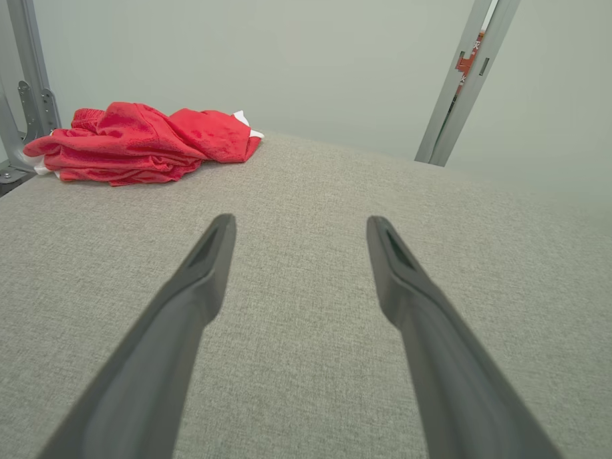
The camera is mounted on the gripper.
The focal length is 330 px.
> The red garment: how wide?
0.076 m
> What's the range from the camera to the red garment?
0.292 m
